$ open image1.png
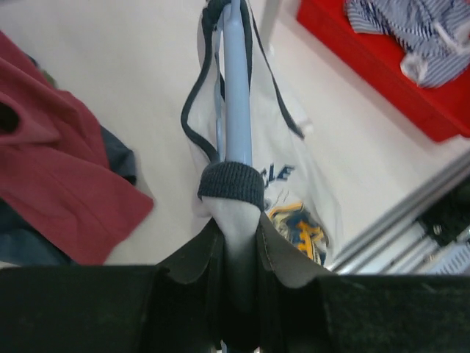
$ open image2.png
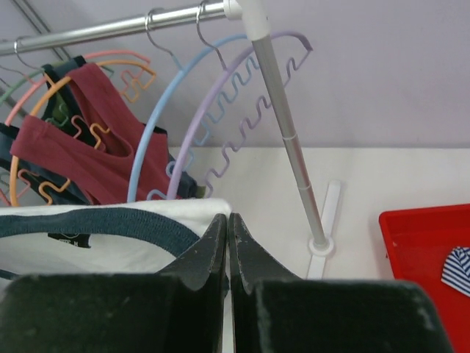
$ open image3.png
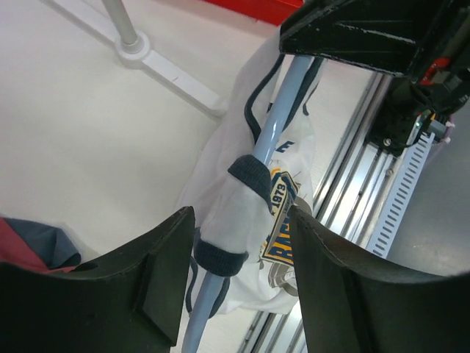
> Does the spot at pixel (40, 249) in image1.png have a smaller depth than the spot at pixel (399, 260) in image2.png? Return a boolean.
true
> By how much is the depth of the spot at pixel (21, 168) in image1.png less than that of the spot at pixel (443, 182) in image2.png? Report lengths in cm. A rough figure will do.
40cm
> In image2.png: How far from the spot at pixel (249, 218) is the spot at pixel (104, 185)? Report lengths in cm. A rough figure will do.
38cm
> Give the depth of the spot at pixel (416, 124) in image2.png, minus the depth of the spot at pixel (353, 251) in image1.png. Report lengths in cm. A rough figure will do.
22cm
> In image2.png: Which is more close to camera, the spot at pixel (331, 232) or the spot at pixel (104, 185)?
the spot at pixel (104, 185)
